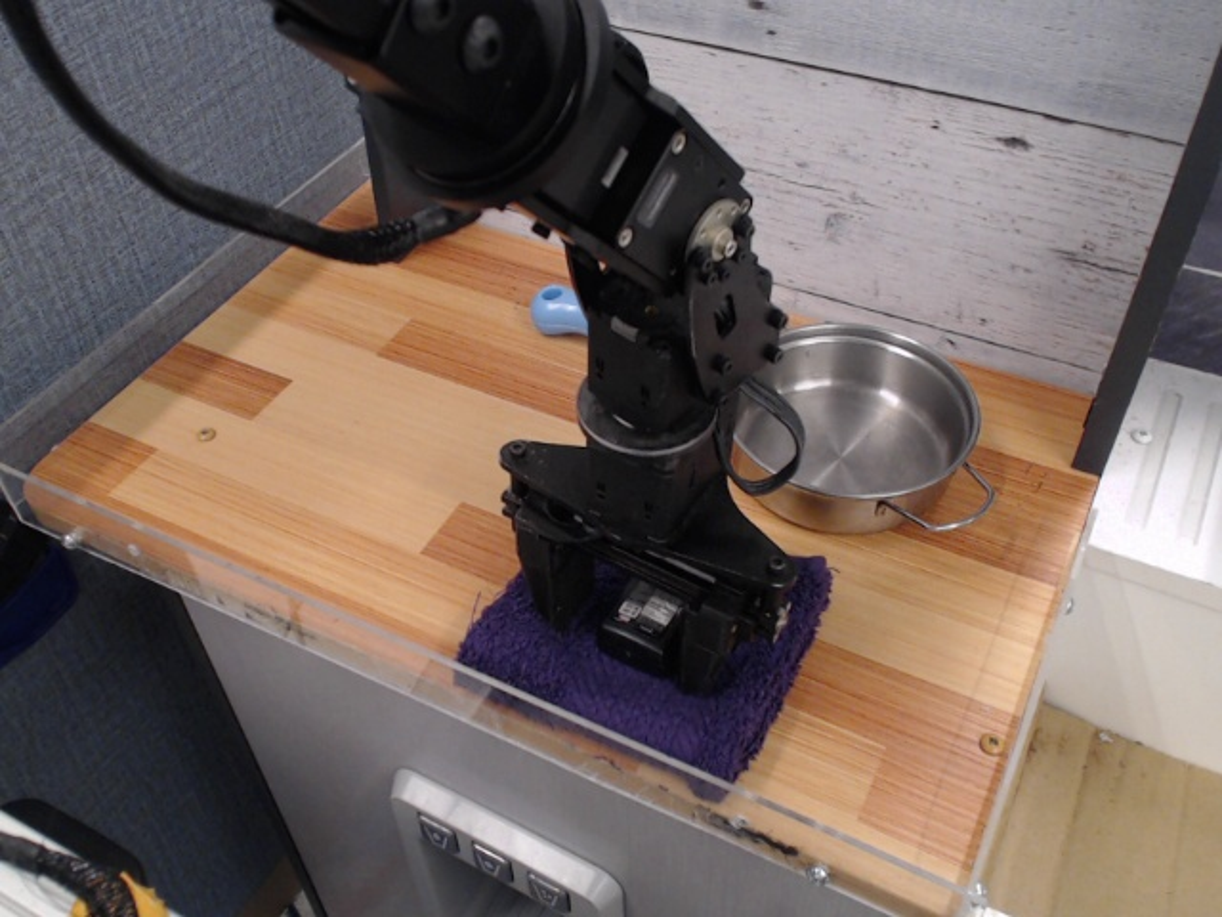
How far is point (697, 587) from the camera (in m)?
0.36
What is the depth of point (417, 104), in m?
0.20
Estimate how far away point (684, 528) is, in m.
0.35
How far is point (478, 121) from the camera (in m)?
0.20
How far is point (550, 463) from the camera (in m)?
0.37
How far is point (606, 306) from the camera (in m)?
0.30
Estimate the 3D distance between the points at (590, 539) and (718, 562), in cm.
4.9
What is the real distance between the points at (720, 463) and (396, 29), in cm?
21.2
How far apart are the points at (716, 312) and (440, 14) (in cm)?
12.3
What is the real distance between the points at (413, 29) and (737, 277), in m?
0.13
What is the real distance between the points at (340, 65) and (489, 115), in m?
0.03
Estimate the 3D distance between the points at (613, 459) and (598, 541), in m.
0.05
